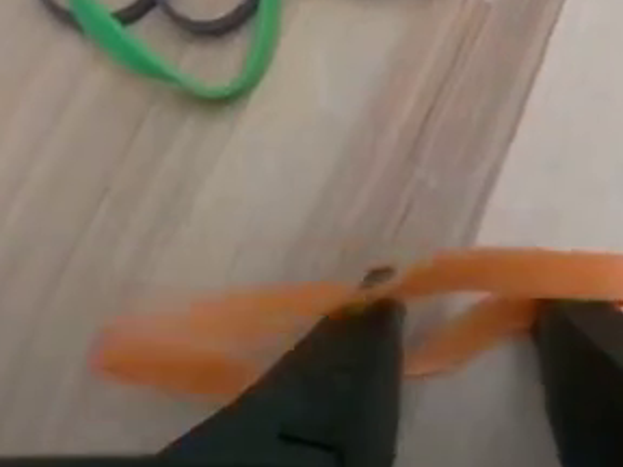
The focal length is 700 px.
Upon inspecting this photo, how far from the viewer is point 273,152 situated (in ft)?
0.288

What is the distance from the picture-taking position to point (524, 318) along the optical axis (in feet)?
0.260

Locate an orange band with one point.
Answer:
(446, 273)

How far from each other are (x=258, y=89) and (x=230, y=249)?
2.1 cm

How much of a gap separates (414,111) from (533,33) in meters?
0.019

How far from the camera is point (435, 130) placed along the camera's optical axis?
0.085 meters

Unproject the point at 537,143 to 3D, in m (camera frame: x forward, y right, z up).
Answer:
(0.082, 0.027, 0.011)

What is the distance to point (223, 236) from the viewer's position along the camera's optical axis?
8.6cm

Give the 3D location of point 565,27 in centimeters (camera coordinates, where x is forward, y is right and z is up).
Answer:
(8.6, 3.3, 2.7)

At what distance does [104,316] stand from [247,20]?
0.136 feet

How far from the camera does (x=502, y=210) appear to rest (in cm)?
8.1

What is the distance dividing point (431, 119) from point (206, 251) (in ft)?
0.103

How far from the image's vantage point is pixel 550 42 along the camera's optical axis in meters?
0.086

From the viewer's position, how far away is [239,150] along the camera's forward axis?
8.8cm

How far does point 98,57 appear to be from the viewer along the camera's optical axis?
95 millimetres
